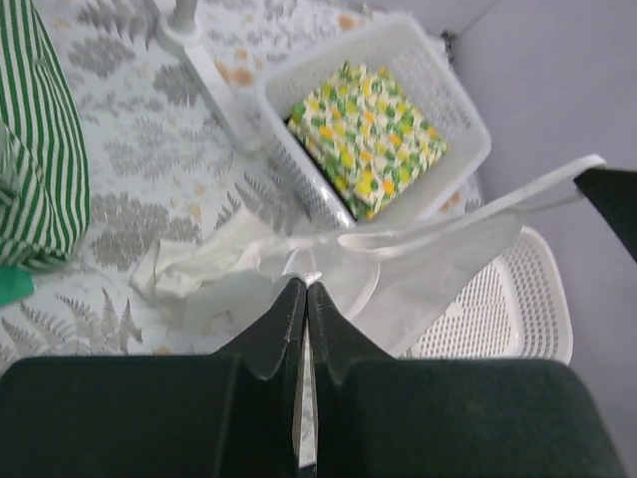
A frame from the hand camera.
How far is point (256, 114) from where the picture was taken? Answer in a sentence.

Point (256, 114) has a depth from the camera of 55.9 centimeters.

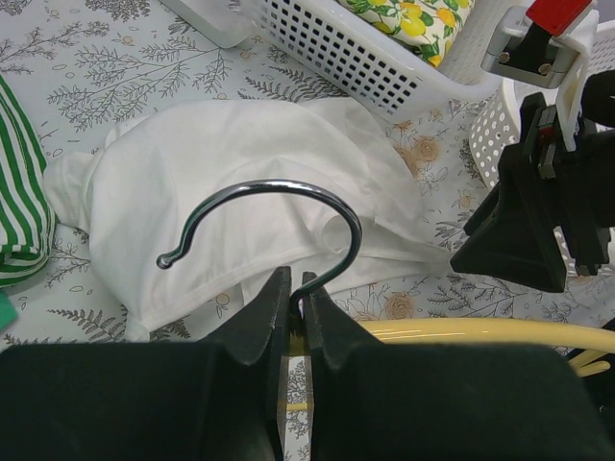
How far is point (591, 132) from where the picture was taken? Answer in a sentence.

Point (591, 132) has a depth from the camera of 21.1 centimeters.

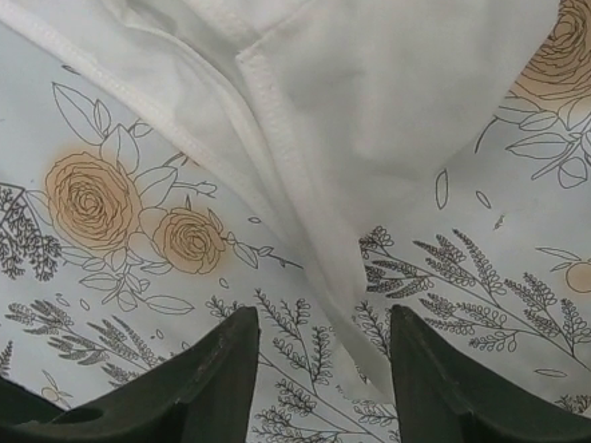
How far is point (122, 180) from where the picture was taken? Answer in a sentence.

Point (122, 180) has a depth from the camera of 19.9 centimeters.

